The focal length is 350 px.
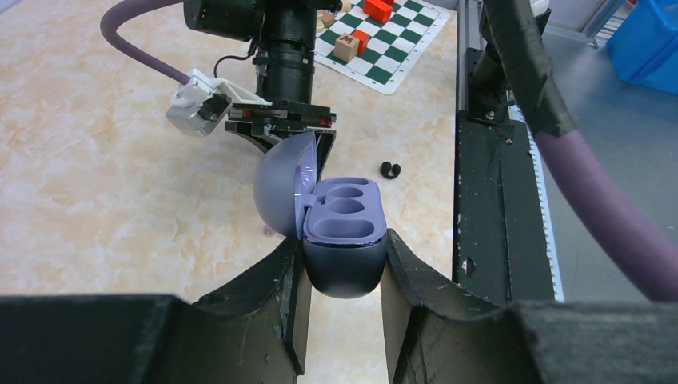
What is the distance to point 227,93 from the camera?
28.5cm

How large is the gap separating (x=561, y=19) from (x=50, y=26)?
0.98 metres

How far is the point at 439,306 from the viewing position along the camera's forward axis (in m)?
0.07

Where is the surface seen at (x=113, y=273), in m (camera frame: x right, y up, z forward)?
(-0.227, -0.080, 0.336)

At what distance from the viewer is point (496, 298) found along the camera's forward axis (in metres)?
0.39

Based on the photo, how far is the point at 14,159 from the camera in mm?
385

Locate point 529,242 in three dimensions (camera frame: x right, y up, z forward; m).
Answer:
(0.231, -0.063, 0.429)

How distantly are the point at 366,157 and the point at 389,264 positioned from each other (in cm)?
37.0

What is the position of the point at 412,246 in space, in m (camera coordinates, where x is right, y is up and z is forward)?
(0.081, -0.064, 0.408)

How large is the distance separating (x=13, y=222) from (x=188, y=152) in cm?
18.1

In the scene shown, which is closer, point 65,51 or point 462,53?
point 65,51

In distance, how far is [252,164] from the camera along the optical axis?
1.426ft

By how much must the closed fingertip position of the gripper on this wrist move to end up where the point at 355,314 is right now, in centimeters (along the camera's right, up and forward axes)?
(1.1, -10.5, 20.4)

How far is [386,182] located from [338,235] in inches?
13.71

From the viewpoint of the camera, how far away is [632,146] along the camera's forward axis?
57.3 centimetres

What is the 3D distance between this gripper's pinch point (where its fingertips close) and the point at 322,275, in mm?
44

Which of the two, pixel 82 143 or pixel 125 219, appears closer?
pixel 125 219

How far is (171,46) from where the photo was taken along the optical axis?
1.743 ft

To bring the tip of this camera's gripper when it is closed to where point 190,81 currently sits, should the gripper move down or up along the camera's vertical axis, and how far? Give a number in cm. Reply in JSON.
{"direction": "up", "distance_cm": 10.1}

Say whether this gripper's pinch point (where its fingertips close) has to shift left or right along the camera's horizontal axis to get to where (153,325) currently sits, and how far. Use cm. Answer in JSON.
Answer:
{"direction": "left", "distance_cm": 2.1}

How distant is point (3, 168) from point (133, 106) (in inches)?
5.95

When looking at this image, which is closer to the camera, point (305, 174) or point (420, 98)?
point (305, 174)

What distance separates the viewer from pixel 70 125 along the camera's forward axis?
422 millimetres

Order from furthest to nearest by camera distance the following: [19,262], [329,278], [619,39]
[619,39] > [19,262] > [329,278]

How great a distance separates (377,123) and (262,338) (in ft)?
1.53

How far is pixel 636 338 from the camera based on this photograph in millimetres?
32

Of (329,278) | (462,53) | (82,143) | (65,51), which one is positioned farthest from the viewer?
(462,53)
